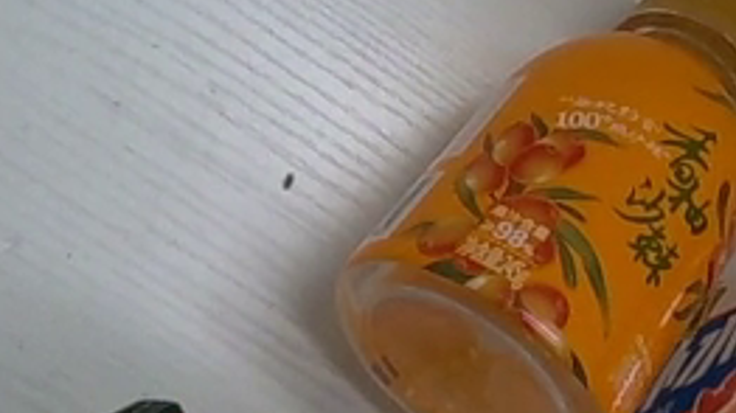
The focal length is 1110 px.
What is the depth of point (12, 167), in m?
0.23
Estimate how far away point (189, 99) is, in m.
0.24
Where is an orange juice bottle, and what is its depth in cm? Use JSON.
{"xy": [529, 285], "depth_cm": 19.3}
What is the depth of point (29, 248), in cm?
23.1
